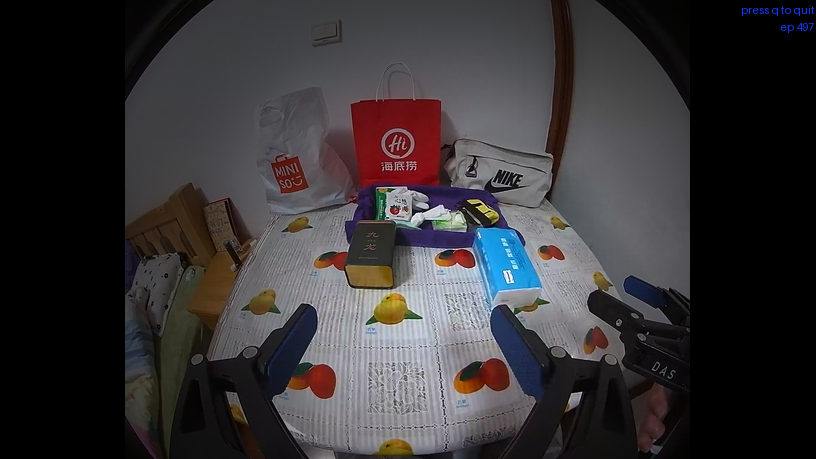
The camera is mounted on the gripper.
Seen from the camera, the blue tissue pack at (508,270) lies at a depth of 32 cm.
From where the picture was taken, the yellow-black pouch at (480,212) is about 48 cm away.
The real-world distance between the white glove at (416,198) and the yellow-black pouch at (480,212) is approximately 16 cm.
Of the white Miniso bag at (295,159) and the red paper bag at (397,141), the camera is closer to the white Miniso bag.
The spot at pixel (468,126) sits 61 cm from the camera.
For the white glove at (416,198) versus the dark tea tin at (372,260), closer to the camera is the dark tea tin.
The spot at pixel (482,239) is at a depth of 39 cm.
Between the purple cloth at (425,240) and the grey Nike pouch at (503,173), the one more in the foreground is the purple cloth.
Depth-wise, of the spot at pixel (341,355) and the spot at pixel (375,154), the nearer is the spot at pixel (341,355).
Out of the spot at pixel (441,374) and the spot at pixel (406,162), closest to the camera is the spot at pixel (441,374).
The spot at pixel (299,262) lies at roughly 42 cm from the camera.
